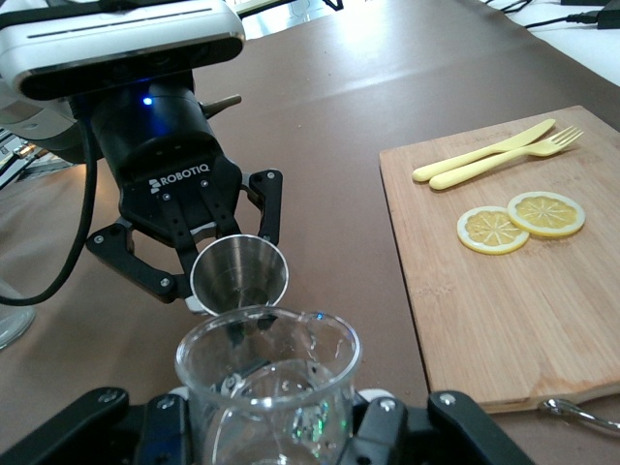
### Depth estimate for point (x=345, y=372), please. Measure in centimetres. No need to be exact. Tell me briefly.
Roughly 11 cm from the viewpoint.

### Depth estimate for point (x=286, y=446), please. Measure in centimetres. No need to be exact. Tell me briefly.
Roughly 11 cm from the viewpoint.

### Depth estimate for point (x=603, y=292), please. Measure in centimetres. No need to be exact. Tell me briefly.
Roughly 26 cm from the viewpoint.

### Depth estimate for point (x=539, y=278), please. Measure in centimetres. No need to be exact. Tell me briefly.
Roughly 28 cm from the viewpoint.

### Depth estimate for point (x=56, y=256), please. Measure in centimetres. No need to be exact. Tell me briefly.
Roughly 55 cm from the viewpoint.

